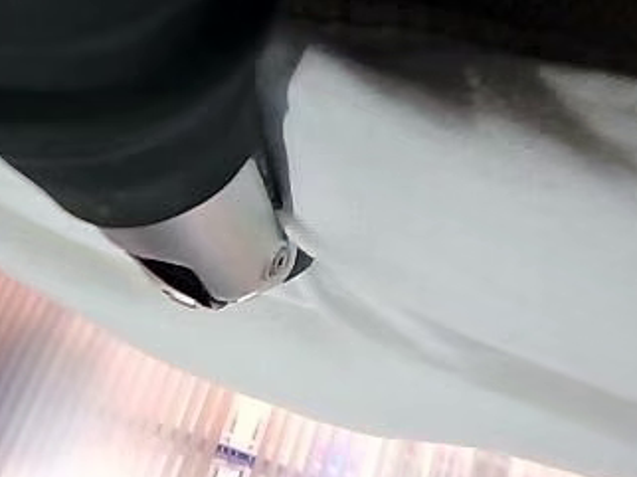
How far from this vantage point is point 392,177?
3.21 inches

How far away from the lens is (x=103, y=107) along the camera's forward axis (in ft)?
0.223

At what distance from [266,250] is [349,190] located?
0.63 inches

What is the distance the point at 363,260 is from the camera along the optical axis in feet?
0.331

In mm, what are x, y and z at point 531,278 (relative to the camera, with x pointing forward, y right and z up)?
(90, 31, -6)

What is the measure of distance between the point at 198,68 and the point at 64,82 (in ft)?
0.045

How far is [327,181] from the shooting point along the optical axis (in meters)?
0.087

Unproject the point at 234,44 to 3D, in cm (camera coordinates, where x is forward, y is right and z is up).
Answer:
(6.9, -0.9, 2.2)

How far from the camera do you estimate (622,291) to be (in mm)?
87

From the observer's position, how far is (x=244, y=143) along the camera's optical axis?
80mm

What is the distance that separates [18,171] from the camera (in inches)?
3.13

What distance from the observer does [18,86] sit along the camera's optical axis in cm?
6.7

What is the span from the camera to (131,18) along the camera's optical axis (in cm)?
6.0

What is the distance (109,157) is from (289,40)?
0.084 feet

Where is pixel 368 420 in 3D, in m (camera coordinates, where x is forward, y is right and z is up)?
(0.176, 0.014, -0.050)
